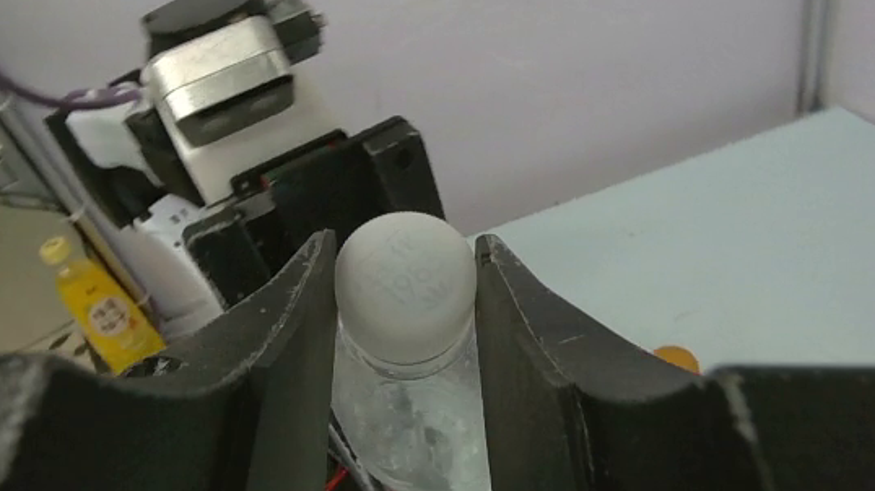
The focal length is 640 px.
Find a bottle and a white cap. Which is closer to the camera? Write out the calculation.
Bottle: at (119, 330), depth ≈ 78.7 cm
White cap: at (404, 272), depth ≈ 14.0 cm
Comparison: 14.0 < 78.7
Answer: white cap
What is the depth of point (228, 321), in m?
0.09
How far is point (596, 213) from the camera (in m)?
0.86
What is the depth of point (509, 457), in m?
0.09
